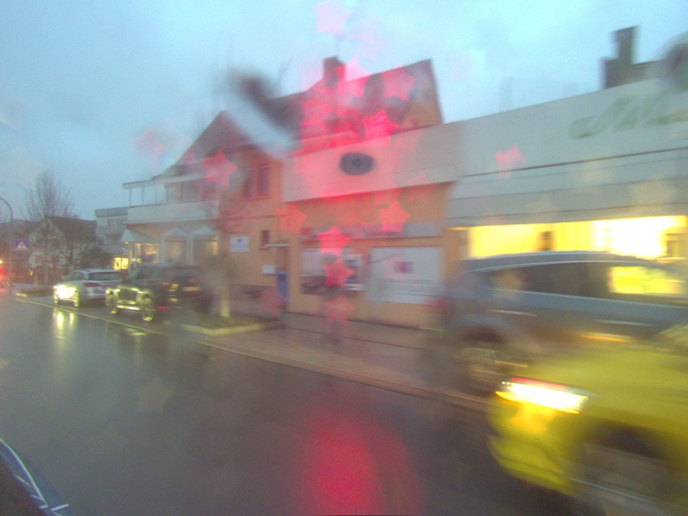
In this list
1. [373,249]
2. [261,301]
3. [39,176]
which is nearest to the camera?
[373,249]

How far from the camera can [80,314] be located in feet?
52.0

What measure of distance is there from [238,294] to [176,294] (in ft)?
29.8

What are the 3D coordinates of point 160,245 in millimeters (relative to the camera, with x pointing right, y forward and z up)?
(-10401, 24955, 689)

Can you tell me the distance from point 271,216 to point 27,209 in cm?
1479

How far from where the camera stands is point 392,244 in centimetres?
1170

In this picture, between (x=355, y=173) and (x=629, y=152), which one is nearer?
(x=629, y=152)

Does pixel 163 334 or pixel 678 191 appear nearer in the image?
pixel 678 191

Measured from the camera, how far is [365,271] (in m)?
12.1

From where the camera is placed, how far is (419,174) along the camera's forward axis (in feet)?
35.9

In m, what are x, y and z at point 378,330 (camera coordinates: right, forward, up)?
(0.95, 11.84, -1.96)

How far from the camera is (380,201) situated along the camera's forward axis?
12.0m

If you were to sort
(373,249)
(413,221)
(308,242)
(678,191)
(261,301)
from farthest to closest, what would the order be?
(261,301), (308,242), (373,249), (413,221), (678,191)

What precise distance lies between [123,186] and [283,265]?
519 inches

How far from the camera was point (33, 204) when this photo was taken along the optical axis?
963 inches

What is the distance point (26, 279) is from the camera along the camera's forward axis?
48.2 meters

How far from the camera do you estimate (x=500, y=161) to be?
9.54 m

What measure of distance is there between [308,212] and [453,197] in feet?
19.4

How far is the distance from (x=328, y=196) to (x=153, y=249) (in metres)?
19.6

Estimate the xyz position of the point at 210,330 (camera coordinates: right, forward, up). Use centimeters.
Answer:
(-311, 1019, -164)

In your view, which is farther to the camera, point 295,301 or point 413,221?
point 295,301

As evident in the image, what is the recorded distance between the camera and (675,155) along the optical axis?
273 inches

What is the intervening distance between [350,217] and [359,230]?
24.8 inches
